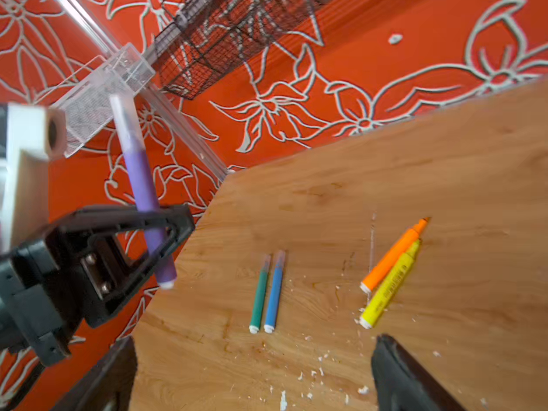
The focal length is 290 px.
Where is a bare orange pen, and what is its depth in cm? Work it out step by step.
Position in the image: (374, 278)
Edge pixels: (363, 291), (427, 217)
Apparent size = sqrt((427 - 363)^2 + (291 - 217)^2) = 98 px
Actual size: about 12.5 cm
Distance from the camera = focal length * actual size / apparent size = 290 * 12.5 / 98 = 37.0 cm
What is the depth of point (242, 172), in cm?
89.2
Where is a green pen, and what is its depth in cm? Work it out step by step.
Position in the image: (266, 266)
Edge pixels: (253, 333), (268, 254)
Apparent size = sqrt((268 - 253)^2 + (333 - 254)^2) = 80 px
Actual size: about 13.6 cm
Distance from the camera = focal length * actual size / apparent size = 290 * 13.6 / 80 = 49.3 cm
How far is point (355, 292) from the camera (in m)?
0.389
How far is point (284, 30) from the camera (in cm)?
56.6
